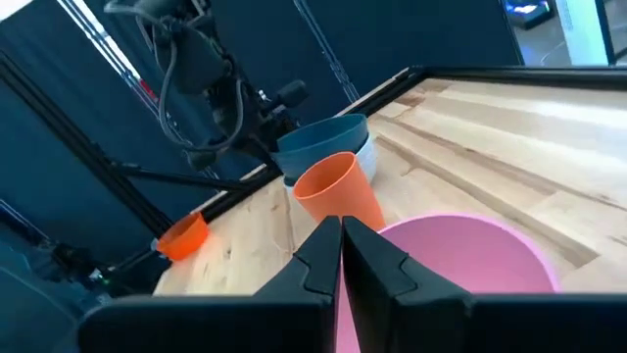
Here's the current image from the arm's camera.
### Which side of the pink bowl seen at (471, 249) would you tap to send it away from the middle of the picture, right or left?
left

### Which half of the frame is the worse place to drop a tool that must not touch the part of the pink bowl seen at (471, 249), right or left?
right

